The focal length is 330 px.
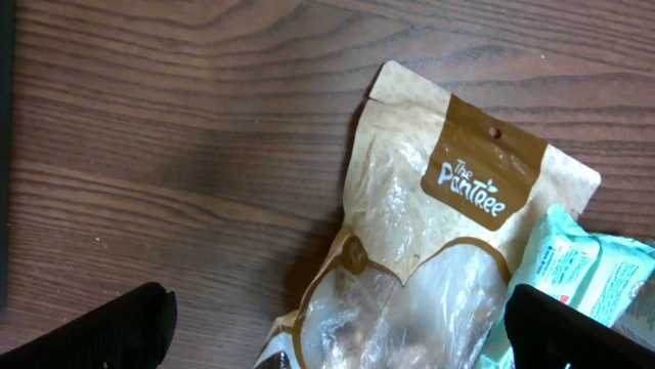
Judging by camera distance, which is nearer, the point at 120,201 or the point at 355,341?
the point at 355,341

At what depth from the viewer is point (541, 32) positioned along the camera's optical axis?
0.191 meters

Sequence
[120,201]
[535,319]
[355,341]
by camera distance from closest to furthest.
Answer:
1. [535,319]
2. [355,341]
3. [120,201]

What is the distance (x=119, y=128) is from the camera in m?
0.202

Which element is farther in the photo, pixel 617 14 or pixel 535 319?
pixel 617 14

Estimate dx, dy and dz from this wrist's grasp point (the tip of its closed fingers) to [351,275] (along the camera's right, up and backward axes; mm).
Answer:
(14, -16, -91)

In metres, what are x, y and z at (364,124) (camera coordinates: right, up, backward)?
(0.020, 0.033, -0.182)

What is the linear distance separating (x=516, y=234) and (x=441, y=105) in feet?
0.300

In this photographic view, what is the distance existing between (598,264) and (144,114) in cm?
27.2

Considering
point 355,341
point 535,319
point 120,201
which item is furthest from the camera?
point 120,201

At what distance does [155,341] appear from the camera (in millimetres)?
87

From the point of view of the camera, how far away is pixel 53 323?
22.6cm

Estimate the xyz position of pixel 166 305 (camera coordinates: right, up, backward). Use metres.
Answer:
(-0.046, -0.034, -0.093)

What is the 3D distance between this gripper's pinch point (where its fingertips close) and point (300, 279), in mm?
129

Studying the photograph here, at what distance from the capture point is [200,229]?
0.214 m

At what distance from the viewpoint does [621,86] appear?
0.197m

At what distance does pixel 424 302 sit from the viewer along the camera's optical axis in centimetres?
19.1

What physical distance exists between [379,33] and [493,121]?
86 mm

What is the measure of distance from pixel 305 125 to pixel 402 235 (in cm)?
8.6

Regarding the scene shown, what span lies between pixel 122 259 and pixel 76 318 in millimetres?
56

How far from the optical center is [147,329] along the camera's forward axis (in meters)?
0.084

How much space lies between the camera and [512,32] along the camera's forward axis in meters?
0.191

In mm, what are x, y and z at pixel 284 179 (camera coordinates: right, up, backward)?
(-28, 4, -208)

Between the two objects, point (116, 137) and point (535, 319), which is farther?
point (116, 137)

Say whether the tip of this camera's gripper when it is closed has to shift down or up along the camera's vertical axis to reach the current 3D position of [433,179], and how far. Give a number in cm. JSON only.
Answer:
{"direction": "up", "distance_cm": 3.7}

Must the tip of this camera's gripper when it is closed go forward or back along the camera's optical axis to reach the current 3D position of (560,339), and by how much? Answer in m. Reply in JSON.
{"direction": "back", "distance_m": 0.023}
